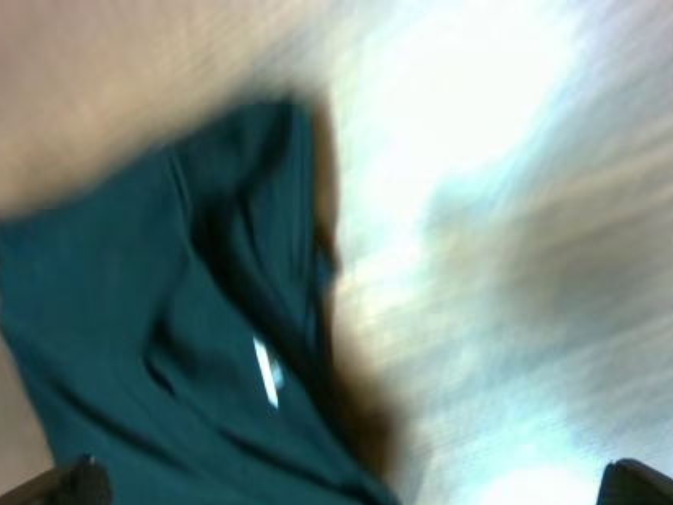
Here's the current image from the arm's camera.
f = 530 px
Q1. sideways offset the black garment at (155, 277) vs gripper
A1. 10.9 cm to the left.

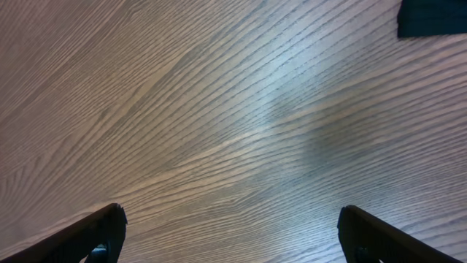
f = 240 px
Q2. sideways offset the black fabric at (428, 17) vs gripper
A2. 17.6 cm to the right.

